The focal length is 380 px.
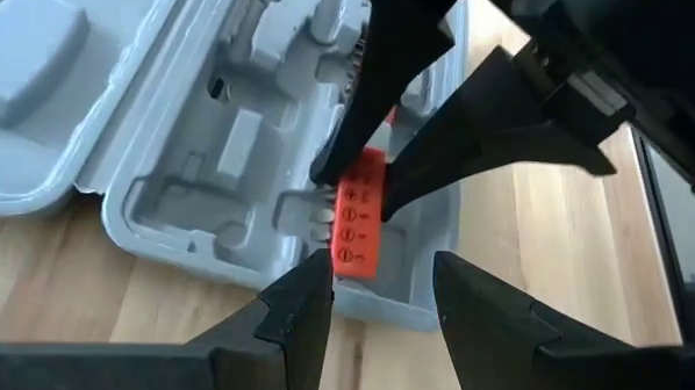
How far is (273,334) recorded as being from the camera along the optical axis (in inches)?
2.36

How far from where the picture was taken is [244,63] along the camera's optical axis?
0.154 meters

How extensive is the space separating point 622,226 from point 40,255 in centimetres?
32.1

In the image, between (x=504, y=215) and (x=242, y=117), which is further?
(x=504, y=215)

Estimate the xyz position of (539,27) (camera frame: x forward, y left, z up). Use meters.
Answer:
(0.092, -0.047, 0.041)

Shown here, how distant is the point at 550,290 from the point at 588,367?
0.604 feet

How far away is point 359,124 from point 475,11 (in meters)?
0.211

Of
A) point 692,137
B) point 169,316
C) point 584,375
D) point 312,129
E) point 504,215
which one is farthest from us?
point 504,215

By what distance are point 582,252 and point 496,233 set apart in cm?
7.1

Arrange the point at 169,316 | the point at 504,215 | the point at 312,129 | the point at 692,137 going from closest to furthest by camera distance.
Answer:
the point at 692,137
the point at 169,316
the point at 312,129
the point at 504,215

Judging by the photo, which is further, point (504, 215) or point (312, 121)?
point (504, 215)

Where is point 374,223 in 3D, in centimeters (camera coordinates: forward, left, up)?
(13.5, -1.0, -1.0)

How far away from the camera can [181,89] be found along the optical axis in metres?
0.128

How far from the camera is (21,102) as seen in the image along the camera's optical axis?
12.1 centimetres

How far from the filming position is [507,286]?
0.080 meters

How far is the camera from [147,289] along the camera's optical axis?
0.402 feet

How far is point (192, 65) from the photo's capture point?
0.436 ft

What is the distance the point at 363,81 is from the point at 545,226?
0.565ft

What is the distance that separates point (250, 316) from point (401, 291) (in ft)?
0.323

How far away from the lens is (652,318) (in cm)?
23.9

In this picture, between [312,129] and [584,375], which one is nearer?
[584,375]

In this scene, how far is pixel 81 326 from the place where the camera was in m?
0.112

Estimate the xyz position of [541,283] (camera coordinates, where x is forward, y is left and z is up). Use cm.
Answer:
(20.6, -10.7, -4.9)
